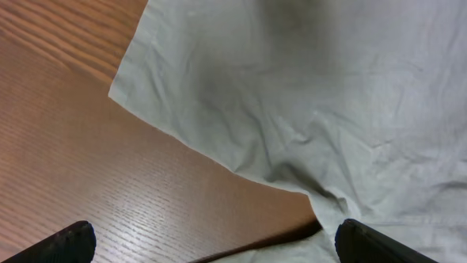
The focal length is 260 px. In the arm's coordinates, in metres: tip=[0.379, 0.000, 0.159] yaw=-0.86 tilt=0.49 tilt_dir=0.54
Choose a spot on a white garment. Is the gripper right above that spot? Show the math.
White garment: at (308, 88)
Spot straight below the gripper: (200, 179)
Error right in the image ≈ 0.113 m
Error up in the image ≈ 0.097 m
Image right, in the arm's axes = (cos(yaw), sin(yaw)) = (cos(-0.86), sin(-0.86)) = (0.652, -0.758)
Image up, in the arm's axes = (-sin(yaw), cos(yaw)) = (0.758, 0.652)
Move = error right × image right + error up × image up = 0.113 × (0.652, -0.758) + 0.097 × (0.758, 0.652) = (0.147, -0.022) m
New position = tip + move = (0.379, 0.000) + (0.147, -0.022) = (0.526, -0.022) m
Length of the move = √(0.147² + (-0.022)²) = 0.149 m
Lined up (within 0.02 m)? 0.149 ≥ 0.02, so no
